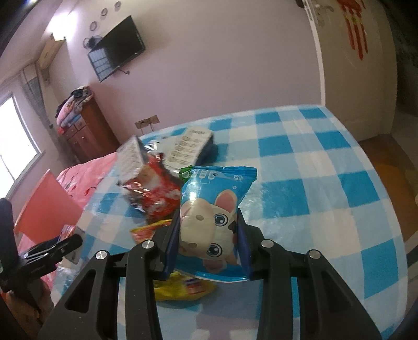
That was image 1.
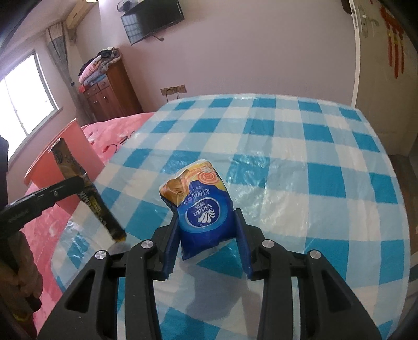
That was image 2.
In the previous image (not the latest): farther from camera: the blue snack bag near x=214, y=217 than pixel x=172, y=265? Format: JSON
{"estimate": true}
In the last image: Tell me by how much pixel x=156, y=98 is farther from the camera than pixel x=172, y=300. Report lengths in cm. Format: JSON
{"estimate_cm": 165.4}
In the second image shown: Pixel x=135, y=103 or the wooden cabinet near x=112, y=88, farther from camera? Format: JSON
{"estimate": "pixel x=135, y=103"}
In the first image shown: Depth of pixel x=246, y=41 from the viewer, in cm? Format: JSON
{"estimate_cm": 89.7}
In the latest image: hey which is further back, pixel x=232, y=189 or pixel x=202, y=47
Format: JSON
{"estimate": "pixel x=202, y=47"}
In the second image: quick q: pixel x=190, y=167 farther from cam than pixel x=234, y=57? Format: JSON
{"estimate": false}
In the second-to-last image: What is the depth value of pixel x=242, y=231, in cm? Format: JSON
{"estimate_cm": 8.9}
